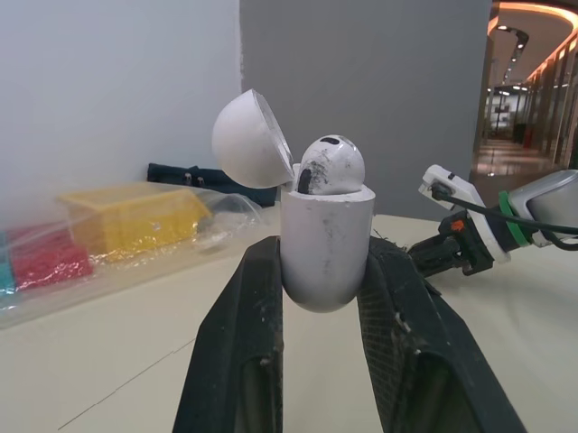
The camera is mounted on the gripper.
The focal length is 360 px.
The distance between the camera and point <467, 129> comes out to 76 cm.
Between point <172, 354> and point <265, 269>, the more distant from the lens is point <172, 354>.
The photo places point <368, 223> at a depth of 8 cm.
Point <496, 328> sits 28 cm from the camera.
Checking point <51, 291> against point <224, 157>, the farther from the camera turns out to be point <51, 291>.
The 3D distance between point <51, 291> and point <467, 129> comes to 79 cm.
